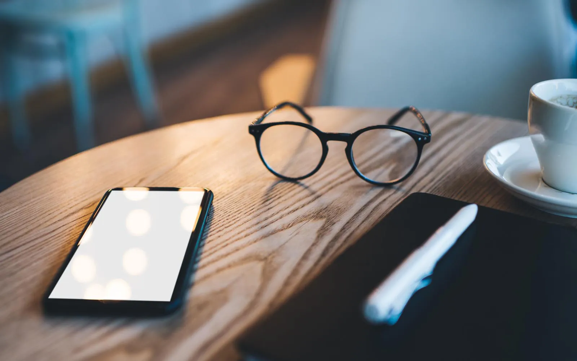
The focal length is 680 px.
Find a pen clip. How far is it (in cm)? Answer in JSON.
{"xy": [406, 297], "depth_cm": 38.5}
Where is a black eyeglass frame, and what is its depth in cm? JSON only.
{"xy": [342, 136], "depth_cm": 52.7}
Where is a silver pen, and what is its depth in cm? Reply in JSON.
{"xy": [416, 270], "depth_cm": 38.0}
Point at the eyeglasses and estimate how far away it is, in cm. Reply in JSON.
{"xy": [361, 147], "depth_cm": 58.6}
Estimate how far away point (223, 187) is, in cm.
53.8
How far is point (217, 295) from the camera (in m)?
0.413
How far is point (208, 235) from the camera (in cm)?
47.3
